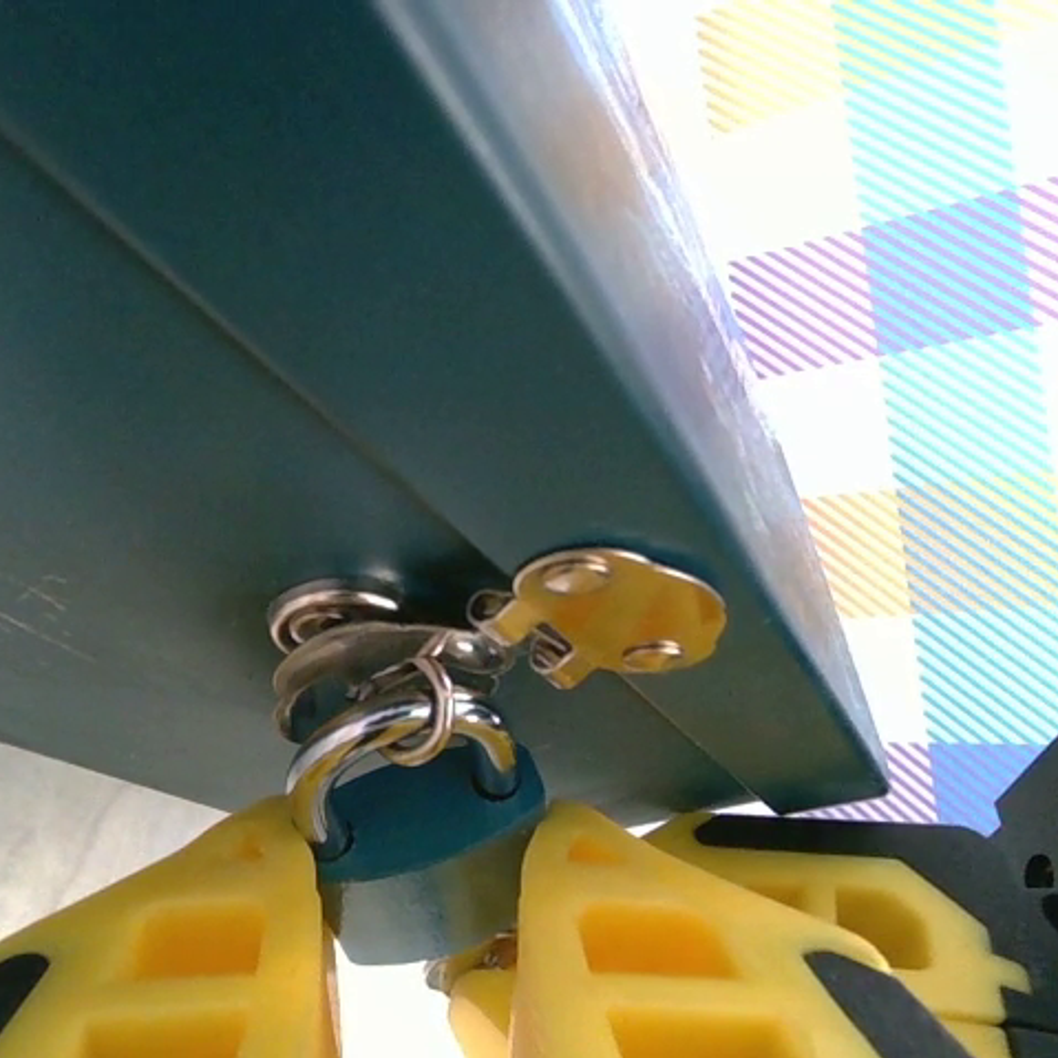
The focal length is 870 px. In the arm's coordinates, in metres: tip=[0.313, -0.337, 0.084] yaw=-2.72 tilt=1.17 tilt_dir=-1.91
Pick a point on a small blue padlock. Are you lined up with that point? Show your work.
Small blue padlock: at (418, 820)
Where the gripper would land if it went straight down: (49, 839)
Offset right in the image ≈ -0.011 m, ignoring height (the point only appears right of the landing spot because of the viewpoint)
Offset up in the image ≈ 0.005 m
Image right, in the arm's axes = (cos(yaw), sin(yaw)) = (cos(-2.72), sin(-2.72)) = (-0.912, -0.409)
Image up, in the arm's axes = (-sin(yaw), cos(yaw)) = (0.409, -0.912)
Move = offset right * image right + offset up * image up = -0.011 * (-0.912, -0.409) + 0.005 * (0.409, -0.912) = (0.012, 0.000) m
Target = tip + move = (0.313, -0.337) + (0.012, 0.000) = (0.325, -0.337) m
Distance to move = sqrt(0.012^2 + 0.000^2) = 0.012 m
Lined up (within 0.02 m)? 0.012 < 0.02, so yes
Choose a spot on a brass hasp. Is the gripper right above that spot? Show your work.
Brass hasp: at (606, 606)
Where the gripper would land if it went straight down: (49, 839)
Offset right in the image ≈ -0.019 m, ignoring height (the point only appears right of the landing spot because of the viewpoint)
Offset up in the image ≈ 0.022 m
Image right, in the arm's axes = (cos(yaw), sin(yaw)) = (cos(-2.72), sin(-2.72)) = (-0.912, -0.409)
Image up, in the arm's axes = (-sin(yaw), cos(yaw)) = (0.409, -0.912)
Move = offset right * image right + offset up * image up = -0.019 * (-0.912, -0.409) + 0.022 * (0.409, -0.912) = (0.026, -0.012) m
Target = tip + move = (0.313, -0.337) + (0.026, -0.012) = (0.339, -0.349) m
Distance to move = sqrt(0.026^2 + (-0.012)^2) = 0.029 m
Lined up (within 0.02 m)? 0.029 >= 0.02, so no
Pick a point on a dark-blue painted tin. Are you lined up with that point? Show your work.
Dark-blue painted tin: at (164, 332)
Where the gripper would land if it went straight down: (49, 839)
Offset right in the image ≈ -0.052 m, ignoring height (the point only appears right of the landing spot because of the viewpoint)
Offset up in the image ≈ 0.035 m
Image right, in the arm's axes = (cos(yaw), sin(yaw)) = (cos(-2.72), sin(-2.72)) = (-0.912, -0.409)
Image up, in the arm's axes = (-sin(yaw), cos(yaw)) = (0.409, -0.912)
Move = offset right * image right + offset up * image up = -0.052 * (-0.912, -0.409) + 0.035 * (0.409, -0.912) = (0.062, -0.011) m
Target = tip + move = (0.313, -0.337) + (0.062, -0.011) = (0.375, -0.348) m
Distance to move = sqrt(0.062^2 + (-0.011)^2) = 0.063 m
Lined up (within 0.02 m)? 0.063 >= 0.02, so no
